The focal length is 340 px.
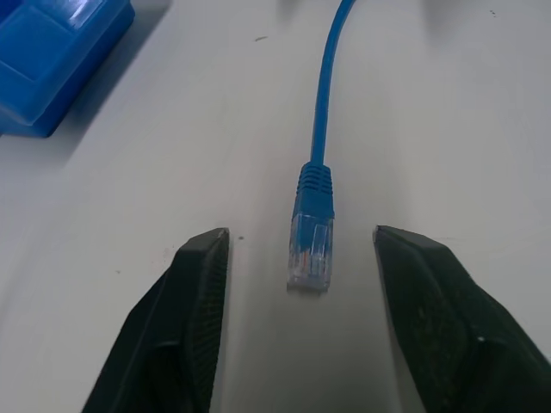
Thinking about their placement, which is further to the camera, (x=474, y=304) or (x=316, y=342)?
(x=316, y=342)

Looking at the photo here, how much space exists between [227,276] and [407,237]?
5.1 centimetres

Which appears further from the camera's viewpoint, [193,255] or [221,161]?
[221,161]

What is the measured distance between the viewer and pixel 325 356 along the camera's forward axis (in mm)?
87

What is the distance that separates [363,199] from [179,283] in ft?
0.206

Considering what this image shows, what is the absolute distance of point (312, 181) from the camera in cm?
10.4

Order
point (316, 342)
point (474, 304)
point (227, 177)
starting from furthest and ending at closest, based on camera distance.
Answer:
point (227, 177) → point (316, 342) → point (474, 304)

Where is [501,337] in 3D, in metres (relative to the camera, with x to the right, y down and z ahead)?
(0.040, 0.023, 0.059)

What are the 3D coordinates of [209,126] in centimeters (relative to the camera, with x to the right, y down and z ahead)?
(-2.5, -3.1, 12.9)

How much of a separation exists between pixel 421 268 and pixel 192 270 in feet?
0.162

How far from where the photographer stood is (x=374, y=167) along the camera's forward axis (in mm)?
112

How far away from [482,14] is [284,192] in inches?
4.82

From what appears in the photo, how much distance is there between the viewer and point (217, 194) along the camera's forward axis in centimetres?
11.4

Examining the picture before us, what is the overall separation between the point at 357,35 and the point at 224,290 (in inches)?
4.67

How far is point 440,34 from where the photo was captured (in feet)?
0.463

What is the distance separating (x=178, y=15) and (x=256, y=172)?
0.113 m

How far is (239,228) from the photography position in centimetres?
10.7

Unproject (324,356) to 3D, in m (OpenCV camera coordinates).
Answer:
(0.012, 0.038, 0.087)

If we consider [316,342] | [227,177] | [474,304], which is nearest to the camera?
[474,304]

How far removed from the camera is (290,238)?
3.90 inches

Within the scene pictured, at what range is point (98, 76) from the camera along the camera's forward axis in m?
0.158

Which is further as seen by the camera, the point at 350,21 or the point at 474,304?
the point at 350,21

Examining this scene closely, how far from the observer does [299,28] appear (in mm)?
151
